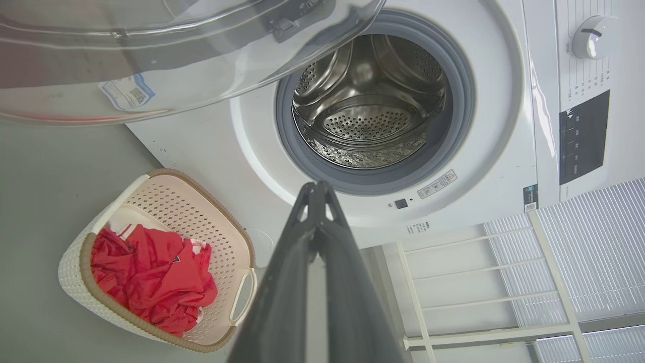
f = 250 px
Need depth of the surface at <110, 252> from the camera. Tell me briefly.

Measured from the camera, the surface at <110, 252> is 16.3 in away.

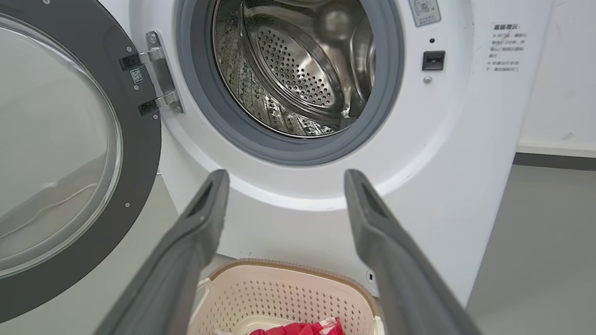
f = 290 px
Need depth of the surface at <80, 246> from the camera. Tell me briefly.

Measured from the camera, the surface at <80, 246> is 16.6 in away.

